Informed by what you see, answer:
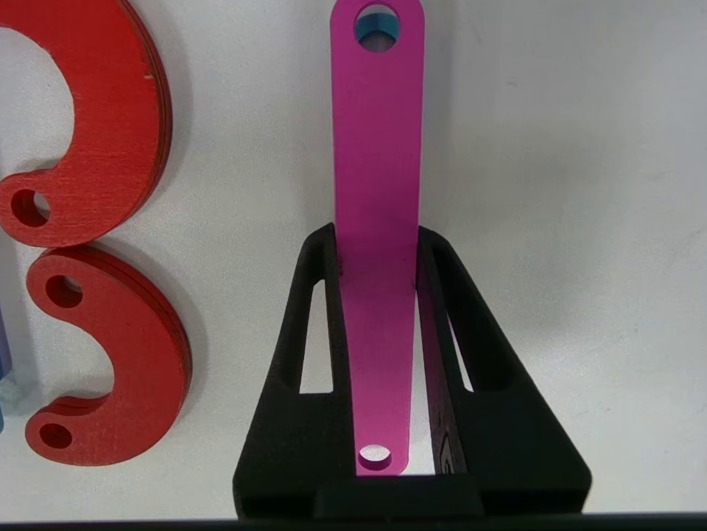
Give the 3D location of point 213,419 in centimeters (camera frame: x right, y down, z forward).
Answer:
(-4.4, 4.8, 14.8)

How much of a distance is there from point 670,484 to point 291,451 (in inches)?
5.76

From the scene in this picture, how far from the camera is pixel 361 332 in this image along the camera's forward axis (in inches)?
4.68

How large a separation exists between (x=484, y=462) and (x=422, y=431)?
81 mm

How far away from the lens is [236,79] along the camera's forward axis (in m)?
0.112

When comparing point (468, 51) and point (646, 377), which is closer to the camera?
point (468, 51)

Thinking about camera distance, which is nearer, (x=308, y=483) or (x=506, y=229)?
(x=308, y=483)

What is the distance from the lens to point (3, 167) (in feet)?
0.392

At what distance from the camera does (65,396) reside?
0.145 meters

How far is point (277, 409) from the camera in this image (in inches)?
3.01

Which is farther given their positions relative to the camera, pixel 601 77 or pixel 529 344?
pixel 529 344

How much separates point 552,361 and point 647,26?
0.088 metres

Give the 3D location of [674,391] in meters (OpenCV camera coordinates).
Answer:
(0.095, 0.037, 0.142)

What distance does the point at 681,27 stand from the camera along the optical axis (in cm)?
10.7

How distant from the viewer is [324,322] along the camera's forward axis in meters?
0.136

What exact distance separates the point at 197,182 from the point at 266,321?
43mm

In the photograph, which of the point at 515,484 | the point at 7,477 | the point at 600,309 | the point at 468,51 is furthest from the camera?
the point at 7,477

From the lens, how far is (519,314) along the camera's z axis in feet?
0.437

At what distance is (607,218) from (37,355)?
16.7 cm

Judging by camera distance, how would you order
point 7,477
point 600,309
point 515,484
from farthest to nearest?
point 7,477 → point 600,309 → point 515,484

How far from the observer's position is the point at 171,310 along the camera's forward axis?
133 mm

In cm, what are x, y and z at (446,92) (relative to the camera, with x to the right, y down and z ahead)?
(2.2, -4.1, 11.3)

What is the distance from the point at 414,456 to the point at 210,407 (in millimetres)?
66
